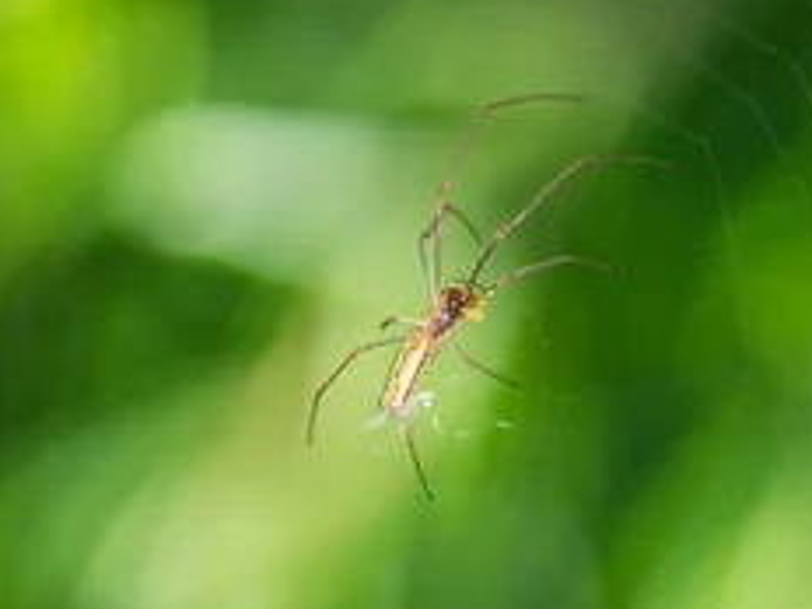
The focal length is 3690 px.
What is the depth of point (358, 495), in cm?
31.4
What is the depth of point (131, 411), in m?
0.332
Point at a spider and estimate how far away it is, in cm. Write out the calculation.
Position in the image: (460, 292)
Edges: (309, 442), (579, 99)
Span in pixels = √((579 - 309)² + (442 - 99)²) = 437 px
Real span ≈ 3.5 cm
Depth = focal length × real span / span in pixels = 3690 × 3.5 / 437 = 29.6 cm
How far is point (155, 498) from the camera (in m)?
0.320
